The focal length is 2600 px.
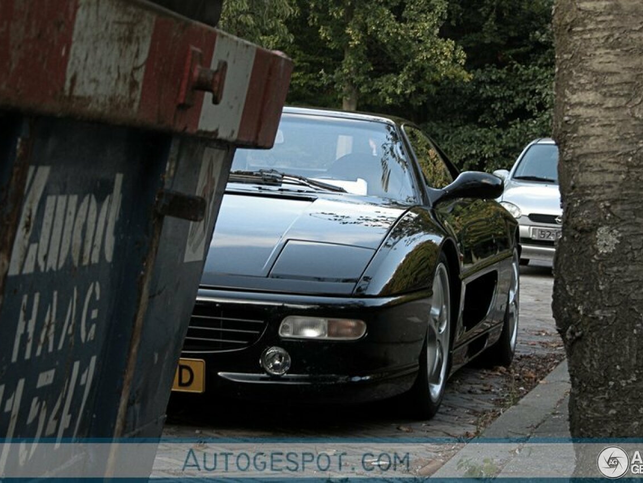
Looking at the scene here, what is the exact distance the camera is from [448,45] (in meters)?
67.3

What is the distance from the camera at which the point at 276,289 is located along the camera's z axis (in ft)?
36.0

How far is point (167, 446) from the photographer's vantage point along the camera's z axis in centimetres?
1057

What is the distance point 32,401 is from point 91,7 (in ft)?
2.61

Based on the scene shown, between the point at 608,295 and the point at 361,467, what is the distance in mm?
2536

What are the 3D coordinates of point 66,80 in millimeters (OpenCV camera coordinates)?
(-365, -230, 3717)

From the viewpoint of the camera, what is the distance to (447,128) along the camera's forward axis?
69553mm

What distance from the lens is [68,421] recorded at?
15.2 feet

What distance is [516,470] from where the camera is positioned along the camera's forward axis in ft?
32.3

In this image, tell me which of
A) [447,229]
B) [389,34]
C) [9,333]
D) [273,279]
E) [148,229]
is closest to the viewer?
[9,333]

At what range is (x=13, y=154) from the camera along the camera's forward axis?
12.3 feet

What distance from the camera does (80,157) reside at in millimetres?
4296

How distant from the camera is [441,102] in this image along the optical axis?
70913 mm

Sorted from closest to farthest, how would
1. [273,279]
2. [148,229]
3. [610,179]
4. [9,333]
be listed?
1. [9,333]
2. [148,229]
3. [610,179]
4. [273,279]

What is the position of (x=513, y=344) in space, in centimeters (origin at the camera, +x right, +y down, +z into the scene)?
(125, 67, 1697)

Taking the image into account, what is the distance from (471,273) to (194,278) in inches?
322

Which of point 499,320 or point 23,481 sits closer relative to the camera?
point 23,481

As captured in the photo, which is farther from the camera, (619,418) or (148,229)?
(619,418)

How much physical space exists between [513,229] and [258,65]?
11582mm

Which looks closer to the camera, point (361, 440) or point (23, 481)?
point (23, 481)

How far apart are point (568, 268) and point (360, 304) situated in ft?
9.55

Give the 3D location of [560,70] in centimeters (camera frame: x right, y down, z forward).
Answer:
(74, -53, 808)

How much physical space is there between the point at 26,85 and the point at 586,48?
4.54 meters
